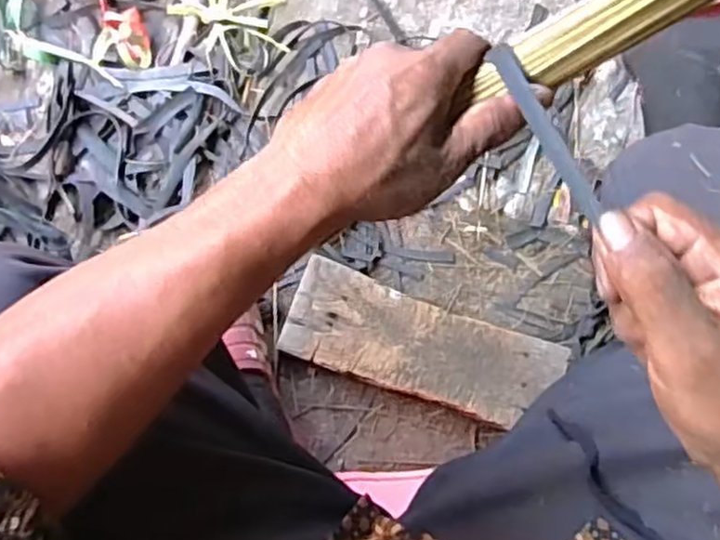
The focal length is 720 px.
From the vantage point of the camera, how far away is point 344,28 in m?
0.829

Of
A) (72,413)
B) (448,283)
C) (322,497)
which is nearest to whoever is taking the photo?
(72,413)

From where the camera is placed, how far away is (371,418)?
798 millimetres

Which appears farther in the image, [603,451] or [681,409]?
[603,451]

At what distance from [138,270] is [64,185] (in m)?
0.602

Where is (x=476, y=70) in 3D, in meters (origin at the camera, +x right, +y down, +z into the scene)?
(0.062, -0.107, 0.380)

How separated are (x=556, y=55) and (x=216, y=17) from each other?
0.595 m

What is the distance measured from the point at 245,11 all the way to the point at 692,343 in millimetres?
754

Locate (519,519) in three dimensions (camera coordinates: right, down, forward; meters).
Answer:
(0.119, 0.185, 0.541)

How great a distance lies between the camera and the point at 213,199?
35.6cm

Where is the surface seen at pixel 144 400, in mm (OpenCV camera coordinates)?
(-99, 60, 337)

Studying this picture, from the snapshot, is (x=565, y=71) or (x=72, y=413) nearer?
(x=72, y=413)

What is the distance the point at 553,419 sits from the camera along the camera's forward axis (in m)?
0.605

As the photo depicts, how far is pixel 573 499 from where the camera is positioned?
21.67 inches

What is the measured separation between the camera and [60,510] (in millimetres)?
334

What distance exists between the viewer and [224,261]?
0.333 meters

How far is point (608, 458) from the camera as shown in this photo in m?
0.555

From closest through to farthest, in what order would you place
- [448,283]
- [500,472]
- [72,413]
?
[72,413] < [500,472] < [448,283]

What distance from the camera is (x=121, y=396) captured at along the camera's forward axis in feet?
1.064

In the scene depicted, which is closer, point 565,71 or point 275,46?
point 565,71

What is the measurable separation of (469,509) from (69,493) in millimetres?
302

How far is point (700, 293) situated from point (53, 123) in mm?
795

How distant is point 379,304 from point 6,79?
0.536m
